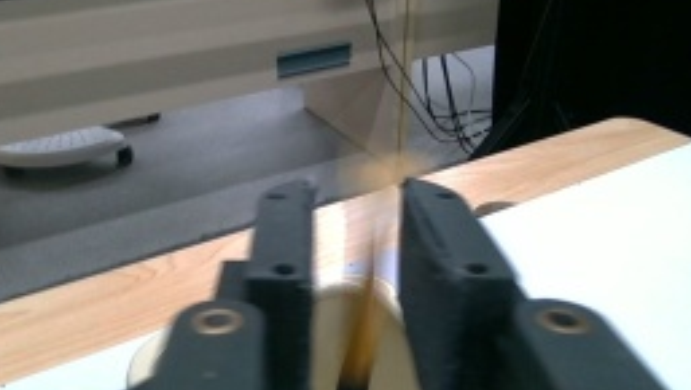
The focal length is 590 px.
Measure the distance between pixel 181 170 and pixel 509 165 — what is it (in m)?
1.36

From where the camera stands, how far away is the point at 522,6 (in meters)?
1.35

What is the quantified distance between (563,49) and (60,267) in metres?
1.27

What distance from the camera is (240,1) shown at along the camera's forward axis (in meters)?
1.30

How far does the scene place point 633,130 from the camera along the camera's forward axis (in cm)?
58.2

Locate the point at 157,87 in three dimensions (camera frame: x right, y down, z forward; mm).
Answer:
(-434, -247, 1307)

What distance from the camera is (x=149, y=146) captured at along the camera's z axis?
6.134ft

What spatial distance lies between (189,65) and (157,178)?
481 mm

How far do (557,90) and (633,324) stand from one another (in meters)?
1.20

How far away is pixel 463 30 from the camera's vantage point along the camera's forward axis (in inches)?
65.65

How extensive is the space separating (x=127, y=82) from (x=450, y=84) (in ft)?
3.24

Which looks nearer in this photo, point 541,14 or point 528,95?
point 541,14

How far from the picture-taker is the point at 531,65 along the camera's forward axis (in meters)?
1.41

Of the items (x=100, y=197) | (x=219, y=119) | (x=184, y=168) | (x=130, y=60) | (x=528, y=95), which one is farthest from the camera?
(x=219, y=119)

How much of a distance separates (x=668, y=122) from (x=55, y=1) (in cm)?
133.7

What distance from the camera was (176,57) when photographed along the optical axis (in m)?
1.30

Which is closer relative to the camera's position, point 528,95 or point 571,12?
point 571,12

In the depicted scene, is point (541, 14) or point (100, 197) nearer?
point (541, 14)

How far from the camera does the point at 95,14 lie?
116.3cm

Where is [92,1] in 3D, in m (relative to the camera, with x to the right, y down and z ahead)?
(-0.517, -0.395, 1.148)

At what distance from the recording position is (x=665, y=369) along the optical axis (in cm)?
29.6

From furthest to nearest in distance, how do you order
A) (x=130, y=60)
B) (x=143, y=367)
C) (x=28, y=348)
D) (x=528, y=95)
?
(x=528, y=95) > (x=130, y=60) > (x=28, y=348) > (x=143, y=367)

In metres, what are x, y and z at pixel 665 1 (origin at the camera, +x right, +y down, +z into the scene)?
(0.672, -0.410, 1.288)
